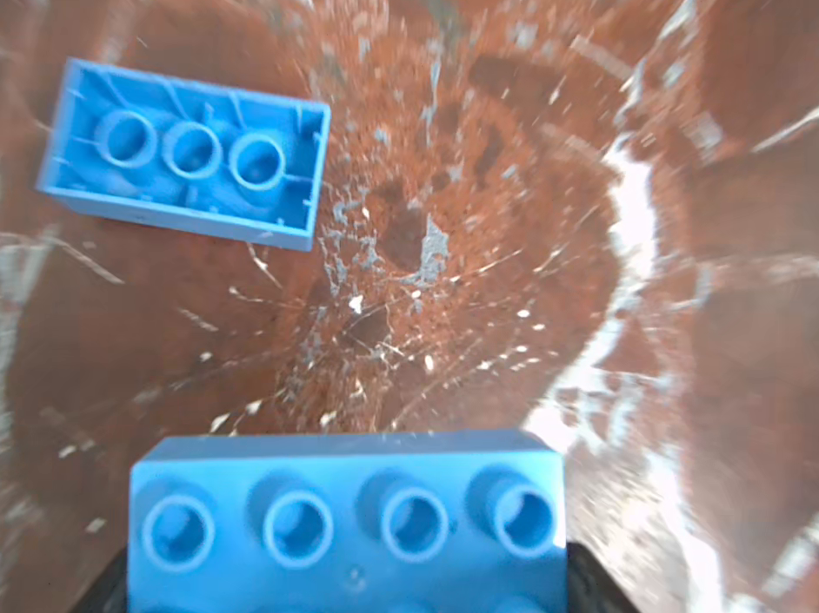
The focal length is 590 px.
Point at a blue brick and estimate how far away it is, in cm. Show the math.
Pixel: (343, 567)
Endpoints: (128, 577), (565, 567)
Span in pixels = √((565 − 128)² + (577 − 567)²) = 437 px
True span ≈ 6.0 cm
Depth = focal length × true span ÷ span in pixels = 590 × 6.0 ÷ 437 = 8.1 cm
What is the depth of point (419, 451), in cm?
8.5
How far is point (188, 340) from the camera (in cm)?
15.6
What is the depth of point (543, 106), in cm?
17.5
